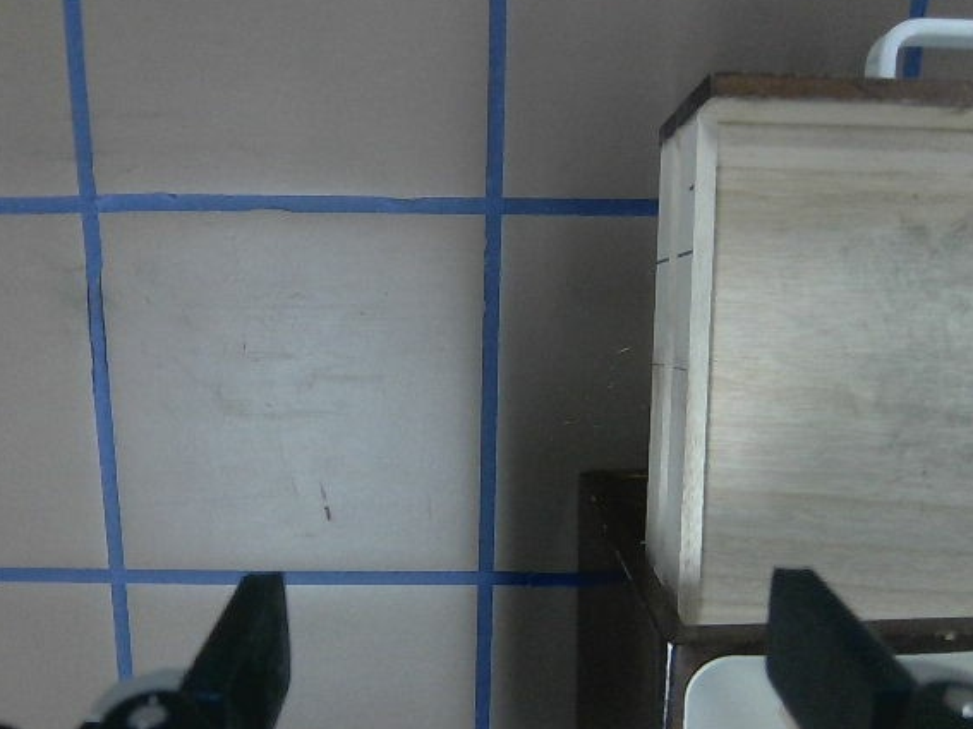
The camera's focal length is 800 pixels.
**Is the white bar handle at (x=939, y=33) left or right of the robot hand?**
Right

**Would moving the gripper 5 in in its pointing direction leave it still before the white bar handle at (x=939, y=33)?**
Yes

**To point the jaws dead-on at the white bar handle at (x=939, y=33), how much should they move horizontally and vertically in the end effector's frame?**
Right: 7.1 in, then up: 5.7 in

